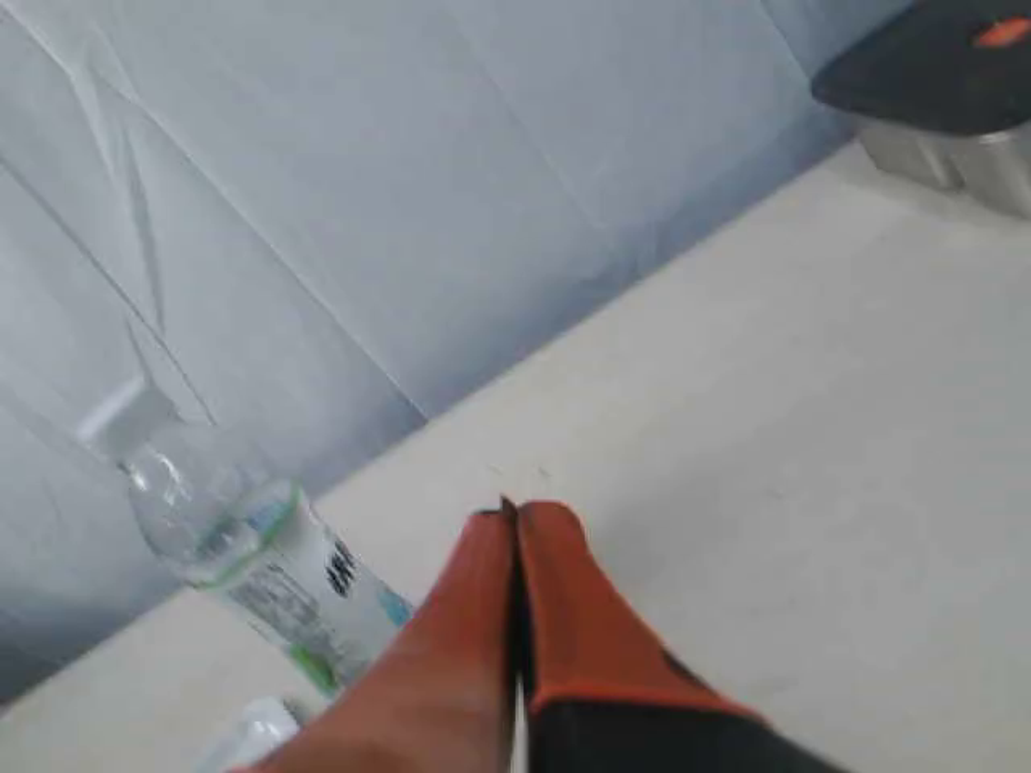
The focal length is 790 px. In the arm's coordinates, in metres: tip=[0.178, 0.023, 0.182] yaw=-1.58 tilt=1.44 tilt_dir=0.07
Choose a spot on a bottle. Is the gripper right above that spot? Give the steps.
Bottle: pixel (258, 562)
Going straight down, the gripper lands: below the image
Offset right in the image ≈ -0.198 m
Offset up in the image ≈ 0.196 m
Image right, in the arm's axes = (cos(yaw), sin(yaw)) = (cos(-1.58), sin(-1.58)) = (-0.009, -1.000)
Image up, in the arm's axes = (-sin(yaw), cos(yaw)) = (1.000, -0.009)
Move = offset right × image right + offset up × image up = -0.198 × (-0.009, -1.000) + 0.196 × (1.000, -0.009) = (0.198, 0.196) m
New position = tip + move = (0.178, 0.023) + (0.198, 0.196) = (0.376, 0.219) m
Length of the move = √(0.198² + 0.196²) = 0.279 m
Lined up (within 0.02 m)? 0.279 ≥ 0.02, so no
